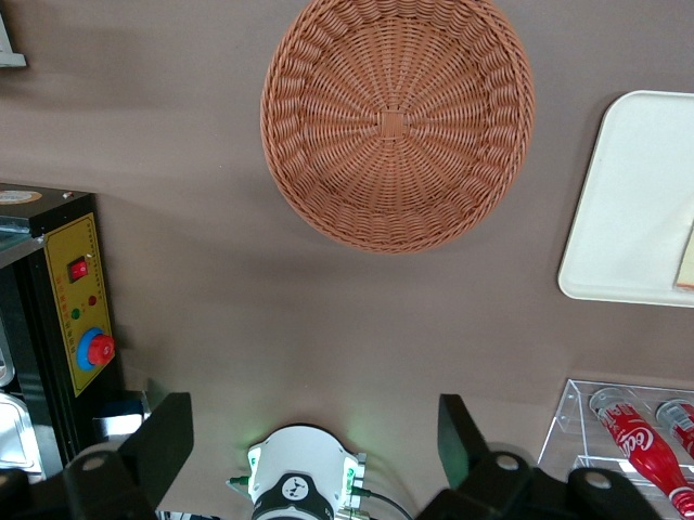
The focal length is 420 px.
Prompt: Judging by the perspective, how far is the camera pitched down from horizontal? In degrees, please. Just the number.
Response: 67

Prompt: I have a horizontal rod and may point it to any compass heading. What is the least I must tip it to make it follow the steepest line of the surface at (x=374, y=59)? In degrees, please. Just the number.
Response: 1

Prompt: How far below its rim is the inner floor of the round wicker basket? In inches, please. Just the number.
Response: 1.7

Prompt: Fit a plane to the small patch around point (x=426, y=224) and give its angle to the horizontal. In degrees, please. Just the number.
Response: 55

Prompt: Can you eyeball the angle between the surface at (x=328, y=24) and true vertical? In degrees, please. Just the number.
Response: 32

